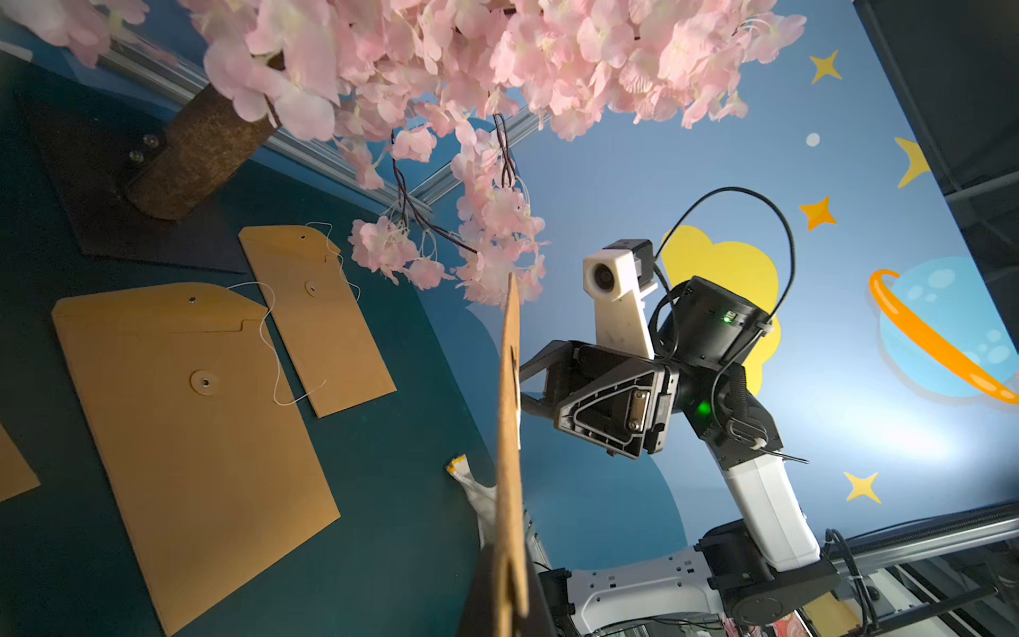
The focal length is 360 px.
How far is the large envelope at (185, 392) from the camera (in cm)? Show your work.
Real size ~ 24.2 cm
Endpoints: (148, 288), (252, 577)
Apparent size = sqrt((252 - 148)**2 + (577 - 288)**2) = 307 px
Distance from the camera = focal length * real size / apparent size = 360 * 24.2 / 307 = 28.4 cm
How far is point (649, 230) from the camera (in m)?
0.726
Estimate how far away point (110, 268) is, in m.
0.301
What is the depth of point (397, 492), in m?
0.497
